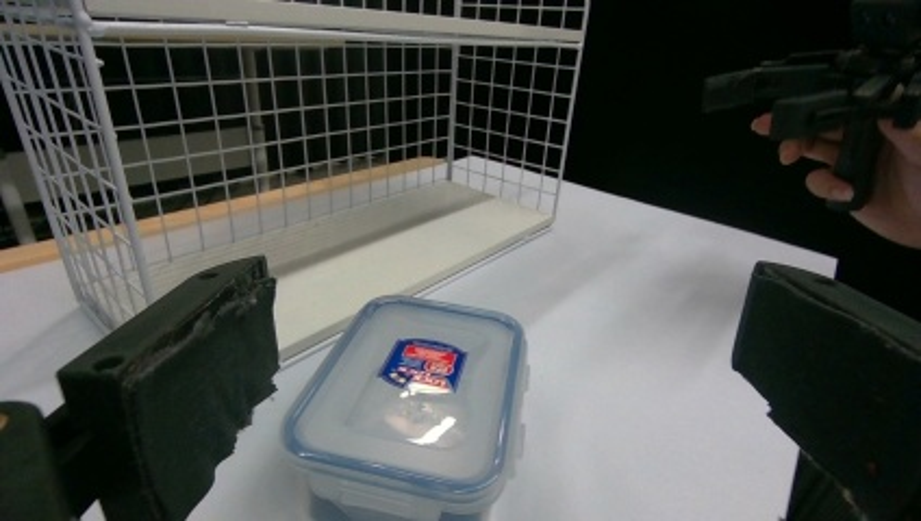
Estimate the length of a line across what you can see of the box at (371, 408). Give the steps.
Real span ≈ 9.7 cm
Opposite edges: (289, 408), (520, 408)
Apparent span = 520 - 289 = 231 px
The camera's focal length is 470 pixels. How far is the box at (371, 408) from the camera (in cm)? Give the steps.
Depth = focal length × real span / apparent span = 470 × 9.7 / 231 = 19.7 cm
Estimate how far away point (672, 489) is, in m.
0.231
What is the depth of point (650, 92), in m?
0.755
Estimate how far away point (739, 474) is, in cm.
24.3
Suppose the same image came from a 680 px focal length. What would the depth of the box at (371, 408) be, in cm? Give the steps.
Depth = focal length × real span / apparent span = 680 × 9.7 / 231 = 28.6 cm
